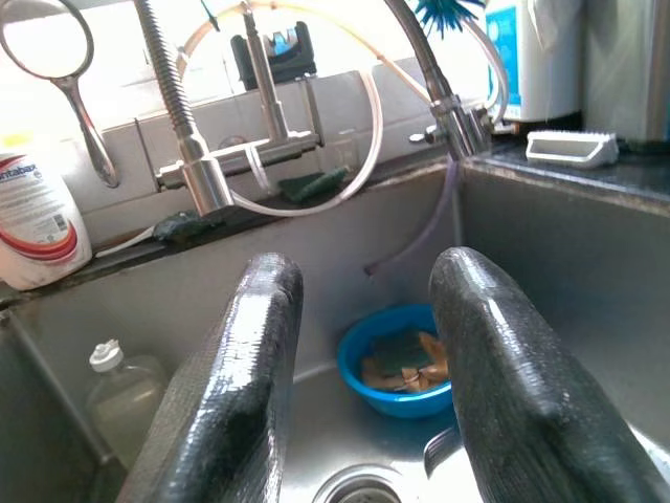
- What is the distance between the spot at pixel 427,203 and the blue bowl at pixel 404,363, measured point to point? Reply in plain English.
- It's about 19.3 cm.
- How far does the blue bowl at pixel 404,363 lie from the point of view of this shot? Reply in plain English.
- That's 47.8 cm.
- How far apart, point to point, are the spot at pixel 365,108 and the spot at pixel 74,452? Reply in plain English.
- My estimate is 50.1 cm.
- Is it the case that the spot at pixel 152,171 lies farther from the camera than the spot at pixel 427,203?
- nope
